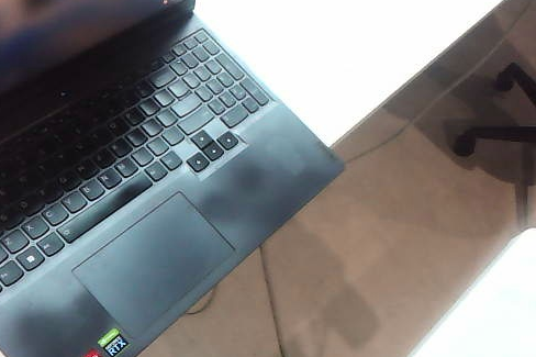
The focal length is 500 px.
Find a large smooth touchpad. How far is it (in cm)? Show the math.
Location: (160, 258)
Edges: (103, 305), (203, 217)
Apparent size = √((203 - 103)² + (305 - 217)²) = 133 px
Real size ≈ 11.8 cm
Depth = focal length · real size / apparent size = 500 · 11.8 / 133 = 44.4 cm
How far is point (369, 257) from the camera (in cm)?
139.5
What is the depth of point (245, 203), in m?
0.469
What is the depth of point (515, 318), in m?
0.517
